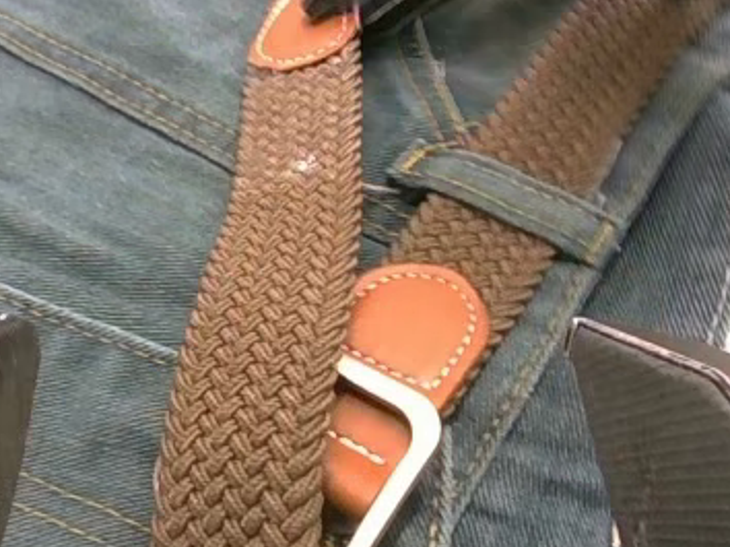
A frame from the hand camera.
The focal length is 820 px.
In three-dimensional space, how far apart are the buckle at <390, 490> and pixel <504, 15> in inches? Reply in plain English.

The distance is about 5.8 inches.

The buckle at <390, 490> vs pixel <361, 137>: is the first one nearer the camera?

Yes.

Which would the camera see as farther away: pixel <203, 195> or pixel <504, 15>? Reply in plain English.

Pixel <504, 15> is the more distant one.

